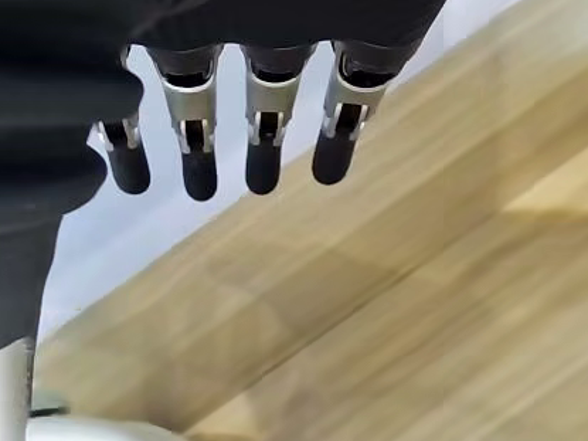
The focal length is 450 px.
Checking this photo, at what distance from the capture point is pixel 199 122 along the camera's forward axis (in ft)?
0.487

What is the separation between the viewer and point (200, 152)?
159mm

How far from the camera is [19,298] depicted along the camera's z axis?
59mm

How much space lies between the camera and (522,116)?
0.742ft

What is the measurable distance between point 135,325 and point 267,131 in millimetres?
100

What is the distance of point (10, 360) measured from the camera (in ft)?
0.207

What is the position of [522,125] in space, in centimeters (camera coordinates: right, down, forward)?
(10.5, -4.3, 22.8)

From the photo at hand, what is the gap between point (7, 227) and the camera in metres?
0.051

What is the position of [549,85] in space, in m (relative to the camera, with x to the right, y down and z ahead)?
(0.114, -0.060, 0.225)

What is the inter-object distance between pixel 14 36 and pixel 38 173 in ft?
0.051

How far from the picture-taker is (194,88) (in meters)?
0.134

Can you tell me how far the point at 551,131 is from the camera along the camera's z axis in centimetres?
23.7

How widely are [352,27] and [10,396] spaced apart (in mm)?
83

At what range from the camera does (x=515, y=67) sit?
0.214 metres

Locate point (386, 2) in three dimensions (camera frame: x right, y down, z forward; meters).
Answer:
(0.014, -0.034, 0.076)
